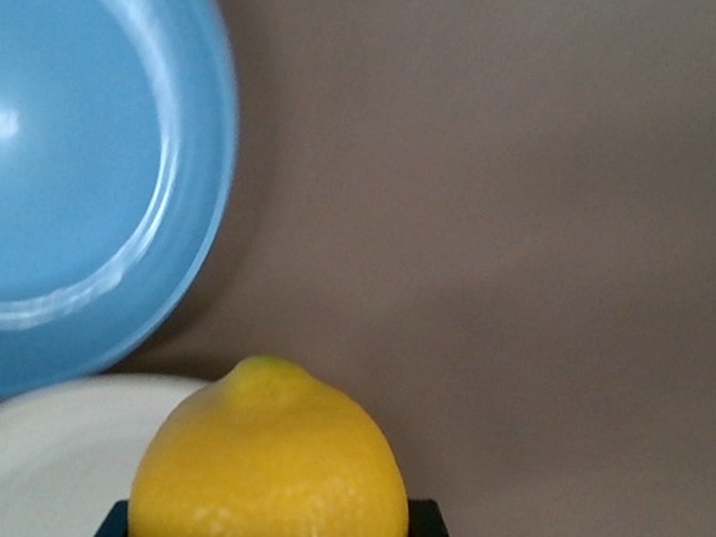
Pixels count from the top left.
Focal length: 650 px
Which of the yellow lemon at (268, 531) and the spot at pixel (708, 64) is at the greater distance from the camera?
The spot at pixel (708, 64).

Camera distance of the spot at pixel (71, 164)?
23.2 cm.

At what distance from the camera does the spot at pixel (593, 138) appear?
It's about 25.1 cm away.

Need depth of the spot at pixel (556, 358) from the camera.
It's roughly 26.5 cm from the lens.

